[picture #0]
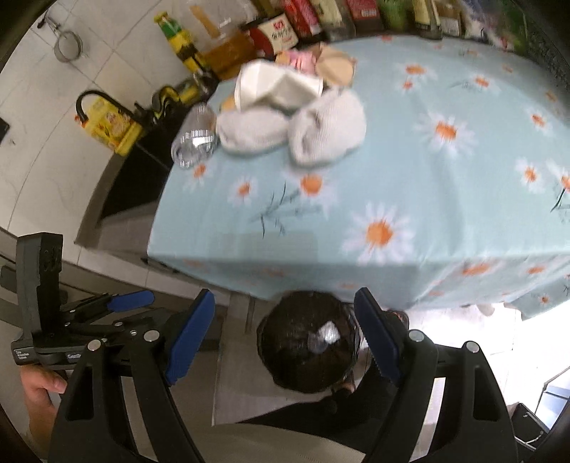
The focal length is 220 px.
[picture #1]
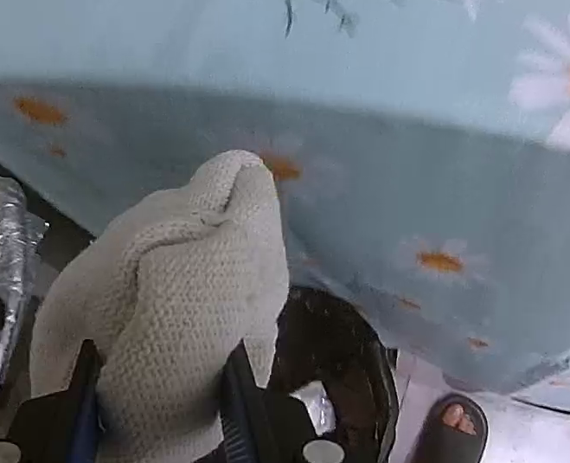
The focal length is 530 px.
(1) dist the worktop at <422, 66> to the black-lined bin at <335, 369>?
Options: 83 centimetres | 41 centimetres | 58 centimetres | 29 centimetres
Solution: 41 centimetres
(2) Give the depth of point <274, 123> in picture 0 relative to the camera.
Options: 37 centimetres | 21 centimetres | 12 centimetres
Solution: 21 centimetres
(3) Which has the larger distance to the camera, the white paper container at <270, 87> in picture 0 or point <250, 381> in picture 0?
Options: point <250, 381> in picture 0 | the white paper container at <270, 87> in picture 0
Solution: point <250, 381> in picture 0
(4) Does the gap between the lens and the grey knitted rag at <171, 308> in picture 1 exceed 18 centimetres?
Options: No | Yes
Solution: No
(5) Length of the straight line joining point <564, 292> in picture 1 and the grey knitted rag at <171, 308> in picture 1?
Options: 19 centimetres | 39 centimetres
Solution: 19 centimetres
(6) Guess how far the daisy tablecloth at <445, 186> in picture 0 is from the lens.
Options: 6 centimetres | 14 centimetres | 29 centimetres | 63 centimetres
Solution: 14 centimetres
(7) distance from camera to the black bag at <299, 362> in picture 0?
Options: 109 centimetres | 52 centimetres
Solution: 52 centimetres
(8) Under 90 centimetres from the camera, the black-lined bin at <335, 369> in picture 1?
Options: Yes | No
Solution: Yes
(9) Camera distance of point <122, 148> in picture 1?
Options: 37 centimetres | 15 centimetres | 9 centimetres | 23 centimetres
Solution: 23 centimetres
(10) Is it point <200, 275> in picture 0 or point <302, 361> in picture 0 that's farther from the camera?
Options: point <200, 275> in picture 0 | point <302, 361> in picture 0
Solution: point <302, 361> in picture 0
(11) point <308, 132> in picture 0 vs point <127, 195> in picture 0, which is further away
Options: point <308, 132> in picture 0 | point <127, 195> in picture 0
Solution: point <127, 195> in picture 0
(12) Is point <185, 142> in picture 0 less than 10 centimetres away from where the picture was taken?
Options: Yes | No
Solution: No
